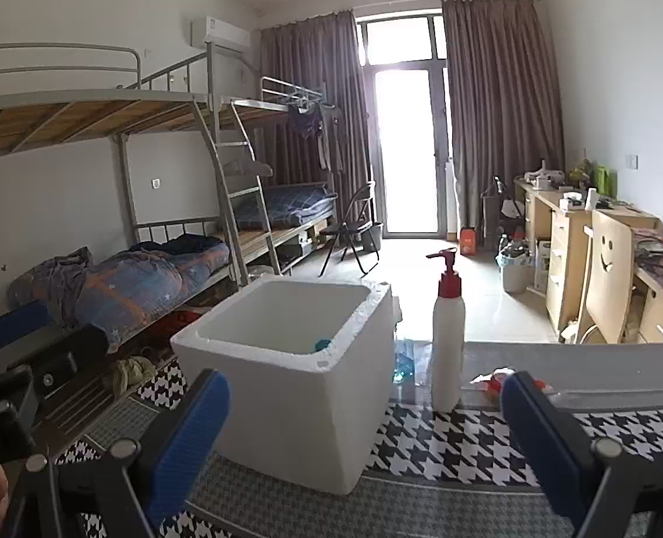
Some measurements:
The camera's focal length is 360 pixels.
Operator: Seen from the camera, which is farther off, point [212, 398] or point [346, 354]?
Robot: Of point [212, 398] and point [346, 354], the more distant from the viewpoint is point [346, 354].
Operator: What's the range from the camera to point [455, 296]?
Robot: The depth of point [455, 296] is 35.9 cm.
Operator: What's the depth to point [303, 288]?
Robot: The camera is separated from point [303, 288] by 41.2 cm.
Operator: How much distance separates the camera from point [221, 55]?
Robot: From where the picture was taken, point [221, 55] is about 314.6 cm away.
